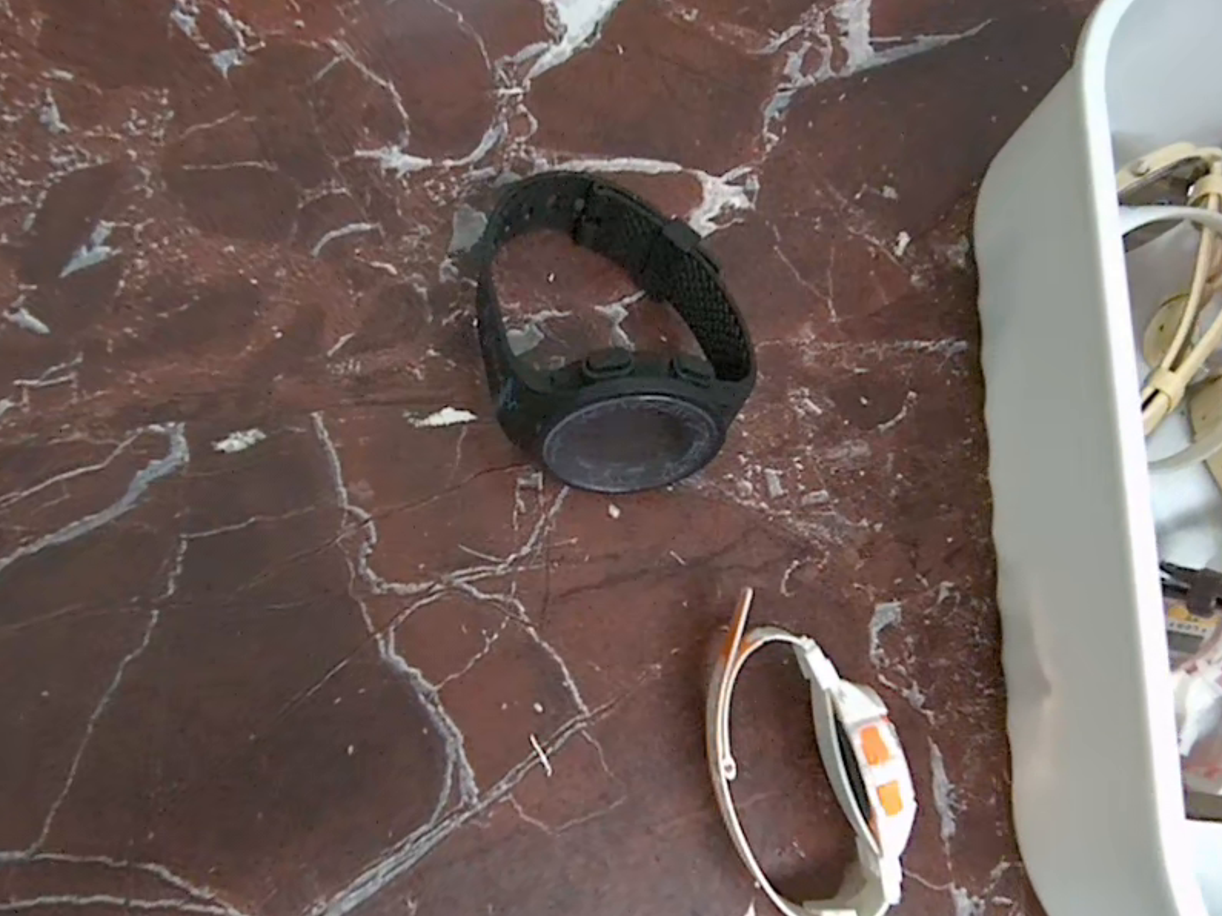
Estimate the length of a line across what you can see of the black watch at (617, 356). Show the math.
Physical size: about 7.8 cm
Opposite edges: (575, 172), (648, 488)
Size in the image = sqrt((648 - 575)^2 + (488 - 172)^2) = 324 px
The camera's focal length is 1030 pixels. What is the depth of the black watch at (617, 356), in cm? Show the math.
Distance from the camera = focal length * physical size / size in the image = 1030 * 7.8 / 324 = 24.8 cm
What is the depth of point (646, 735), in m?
0.245
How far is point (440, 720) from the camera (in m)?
0.237
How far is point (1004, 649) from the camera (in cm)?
26.8
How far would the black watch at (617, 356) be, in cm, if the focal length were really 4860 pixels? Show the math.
Distance from the camera = focal length * physical size / size in the image = 4860 * 7.8 / 324 = 117.0 cm
